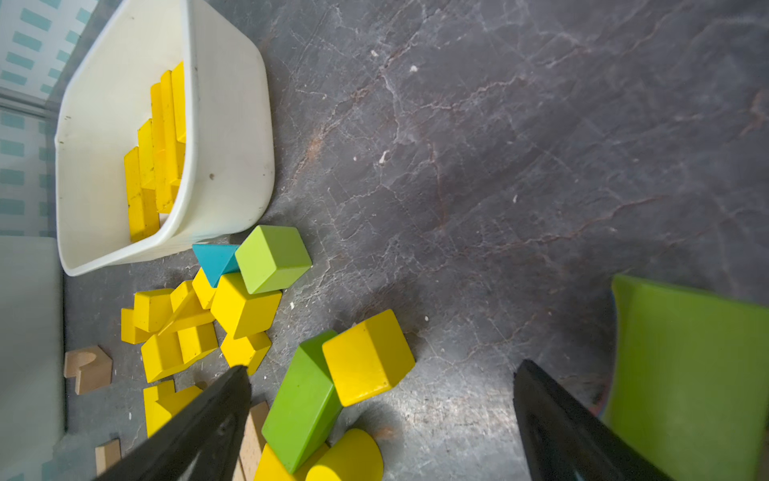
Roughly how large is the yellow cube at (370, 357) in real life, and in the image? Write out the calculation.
True size ~ 4.0 cm
Opposite edges: (331, 375), (406, 342)
Apparent size = sqrt((406 - 331)**2 + (375 - 342)**2) = 82 px
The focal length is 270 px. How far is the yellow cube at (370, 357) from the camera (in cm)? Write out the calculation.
Depth = focal length * true size / apparent size = 270 * 4.0 / 82 = 13.2 cm
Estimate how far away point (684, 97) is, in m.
0.097
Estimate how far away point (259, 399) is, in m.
0.205
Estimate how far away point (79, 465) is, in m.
0.392
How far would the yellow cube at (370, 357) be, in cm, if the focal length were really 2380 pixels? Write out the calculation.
Depth = focal length * true size / apparent size = 2380 * 4.0 / 82 = 116.1 cm
